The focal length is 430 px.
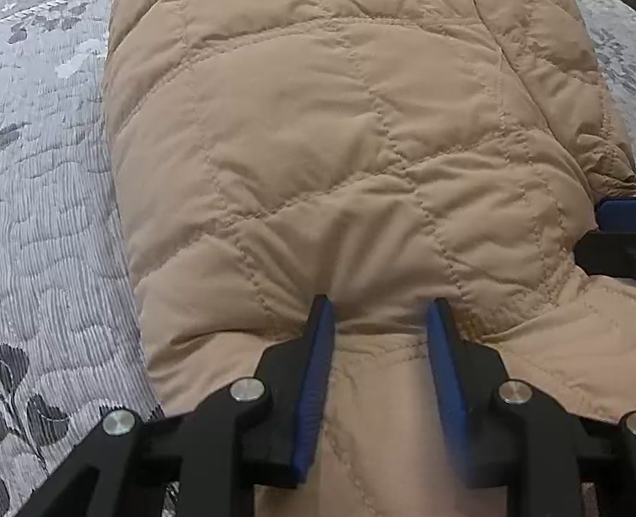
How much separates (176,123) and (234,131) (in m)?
0.024

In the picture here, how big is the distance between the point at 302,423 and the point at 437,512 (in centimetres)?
4.6

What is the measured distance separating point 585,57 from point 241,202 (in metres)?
0.187

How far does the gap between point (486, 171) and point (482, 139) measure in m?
0.012

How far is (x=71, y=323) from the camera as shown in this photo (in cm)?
15.3

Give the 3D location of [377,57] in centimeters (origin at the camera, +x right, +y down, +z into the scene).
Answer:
(1.9, -7.0, 13.6)

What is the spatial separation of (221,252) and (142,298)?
0.035 metres

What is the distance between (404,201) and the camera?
0.401ft

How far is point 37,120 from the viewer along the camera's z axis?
0.712 feet

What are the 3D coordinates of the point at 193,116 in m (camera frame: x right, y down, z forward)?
(-0.043, -0.046, 0.133)

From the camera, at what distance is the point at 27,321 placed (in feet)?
0.492

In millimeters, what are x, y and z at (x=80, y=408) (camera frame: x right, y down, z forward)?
(-89, 57, 134)

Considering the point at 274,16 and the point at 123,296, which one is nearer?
the point at 274,16

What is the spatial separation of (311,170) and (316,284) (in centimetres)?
3.3

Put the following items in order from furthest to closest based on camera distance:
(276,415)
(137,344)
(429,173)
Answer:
(137,344), (429,173), (276,415)

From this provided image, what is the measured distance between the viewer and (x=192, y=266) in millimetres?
120

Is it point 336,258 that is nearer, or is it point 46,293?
point 336,258

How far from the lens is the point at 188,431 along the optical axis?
0.072m

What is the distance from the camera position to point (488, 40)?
0.512 feet

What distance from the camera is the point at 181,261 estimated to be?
122mm

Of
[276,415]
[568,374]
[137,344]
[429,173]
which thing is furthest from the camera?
[137,344]

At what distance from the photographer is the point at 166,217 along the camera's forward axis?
127 mm

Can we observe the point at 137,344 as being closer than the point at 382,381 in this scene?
No
